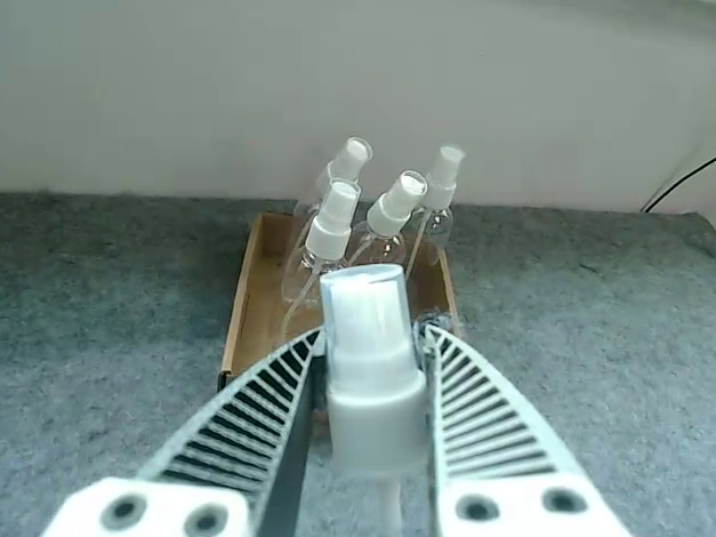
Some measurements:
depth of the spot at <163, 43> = 36.0 cm
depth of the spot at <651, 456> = 37.5 cm
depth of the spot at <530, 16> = 42.0 cm
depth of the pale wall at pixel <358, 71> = 41.7 cm
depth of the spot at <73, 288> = 36.0 cm
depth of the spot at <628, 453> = 37.2 cm
